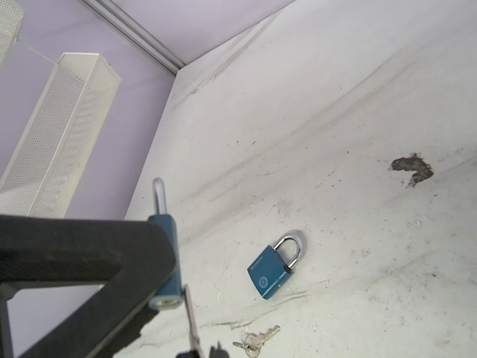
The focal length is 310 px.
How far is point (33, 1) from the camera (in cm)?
59.7
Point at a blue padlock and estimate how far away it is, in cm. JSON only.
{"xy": [269, 271], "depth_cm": 29.9}
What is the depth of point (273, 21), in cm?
48.8
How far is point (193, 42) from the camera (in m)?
0.68
